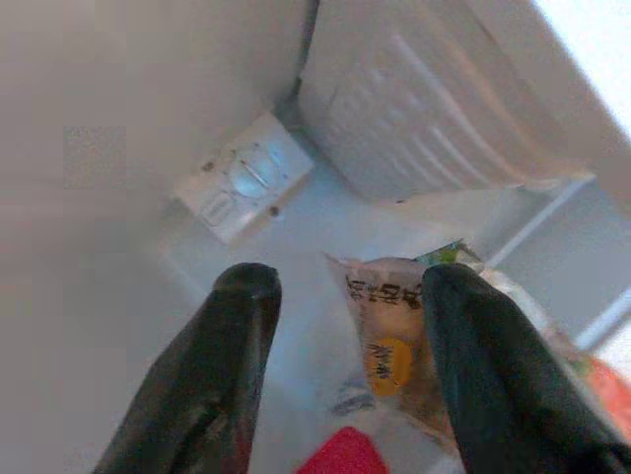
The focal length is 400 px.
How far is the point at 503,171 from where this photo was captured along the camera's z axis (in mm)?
132

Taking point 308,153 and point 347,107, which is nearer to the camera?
point 347,107

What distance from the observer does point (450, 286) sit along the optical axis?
86 mm

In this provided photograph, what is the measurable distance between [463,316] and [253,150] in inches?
9.63

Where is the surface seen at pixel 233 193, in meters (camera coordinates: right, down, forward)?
(-0.065, -0.033, 0.301)

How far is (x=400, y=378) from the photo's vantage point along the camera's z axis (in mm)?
114

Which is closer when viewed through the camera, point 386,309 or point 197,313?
point 197,313

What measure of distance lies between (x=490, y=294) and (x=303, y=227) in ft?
0.860

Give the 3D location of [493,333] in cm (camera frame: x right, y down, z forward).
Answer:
(3.0, 1.7, 7.0)

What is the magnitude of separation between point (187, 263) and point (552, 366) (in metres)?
0.303

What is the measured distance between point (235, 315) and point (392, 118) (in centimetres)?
12.7

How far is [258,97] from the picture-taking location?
0.822 feet

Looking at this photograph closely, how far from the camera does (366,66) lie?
0.158 m

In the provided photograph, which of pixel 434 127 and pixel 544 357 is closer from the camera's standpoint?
pixel 544 357

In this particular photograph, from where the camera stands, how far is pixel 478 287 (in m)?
0.082

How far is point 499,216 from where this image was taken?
34.3cm

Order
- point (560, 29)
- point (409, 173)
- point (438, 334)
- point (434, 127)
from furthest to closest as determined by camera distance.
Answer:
point (409, 173), point (434, 127), point (438, 334), point (560, 29)

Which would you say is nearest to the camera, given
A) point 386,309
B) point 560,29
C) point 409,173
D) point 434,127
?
point 560,29

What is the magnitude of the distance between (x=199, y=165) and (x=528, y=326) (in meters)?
0.249

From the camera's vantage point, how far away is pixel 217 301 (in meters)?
0.076

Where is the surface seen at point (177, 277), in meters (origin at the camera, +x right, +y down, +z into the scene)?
(-0.116, 0.033, 0.326)

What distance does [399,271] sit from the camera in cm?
11.1
